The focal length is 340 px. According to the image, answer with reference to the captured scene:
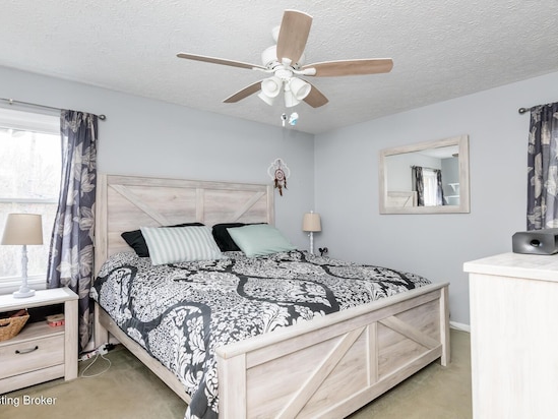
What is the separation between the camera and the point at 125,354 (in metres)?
2.88

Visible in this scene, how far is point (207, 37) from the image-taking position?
227 centimetres

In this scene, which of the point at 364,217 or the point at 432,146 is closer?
the point at 432,146

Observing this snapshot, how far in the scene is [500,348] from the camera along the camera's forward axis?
71 centimetres

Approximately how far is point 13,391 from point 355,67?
3.06 meters

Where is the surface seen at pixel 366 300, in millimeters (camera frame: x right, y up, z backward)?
(540, -563, -2130)

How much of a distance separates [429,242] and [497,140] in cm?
120

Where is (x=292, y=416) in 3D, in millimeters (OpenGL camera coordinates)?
(62, -982, -1627)

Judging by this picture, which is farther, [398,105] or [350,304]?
[398,105]

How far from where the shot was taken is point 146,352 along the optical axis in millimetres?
2154

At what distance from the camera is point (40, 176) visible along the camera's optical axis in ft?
9.54

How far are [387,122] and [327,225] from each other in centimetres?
158

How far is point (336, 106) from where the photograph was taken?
3712 millimetres

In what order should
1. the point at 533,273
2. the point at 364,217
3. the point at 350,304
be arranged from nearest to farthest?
the point at 533,273 < the point at 350,304 < the point at 364,217

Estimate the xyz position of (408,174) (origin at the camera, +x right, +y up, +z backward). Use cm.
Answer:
(148, 40, -396)

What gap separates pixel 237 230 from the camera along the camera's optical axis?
356 cm

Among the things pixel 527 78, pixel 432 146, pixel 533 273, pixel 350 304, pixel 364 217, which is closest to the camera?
pixel 533 273

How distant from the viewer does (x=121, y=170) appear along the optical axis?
328cm

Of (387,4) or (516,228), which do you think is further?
(516,228)

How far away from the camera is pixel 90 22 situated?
2094 millimetres

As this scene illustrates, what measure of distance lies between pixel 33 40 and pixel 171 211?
1790mm

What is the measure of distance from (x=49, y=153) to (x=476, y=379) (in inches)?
134

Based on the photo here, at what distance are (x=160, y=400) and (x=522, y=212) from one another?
131 inches
